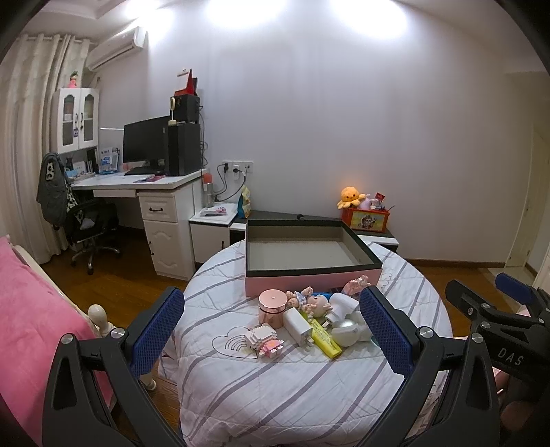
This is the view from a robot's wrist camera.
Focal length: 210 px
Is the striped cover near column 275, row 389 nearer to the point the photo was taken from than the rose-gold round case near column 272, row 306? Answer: Yep.
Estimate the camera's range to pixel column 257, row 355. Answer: About 26.2 centimetres.
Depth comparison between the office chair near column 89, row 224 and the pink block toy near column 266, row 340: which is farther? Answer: The office chair.
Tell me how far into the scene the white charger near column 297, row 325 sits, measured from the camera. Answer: About 28.0 centimetres.
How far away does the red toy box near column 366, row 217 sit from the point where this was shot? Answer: About 139.3 centimetres.
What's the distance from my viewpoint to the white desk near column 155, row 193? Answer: About 117.7 centimetres.
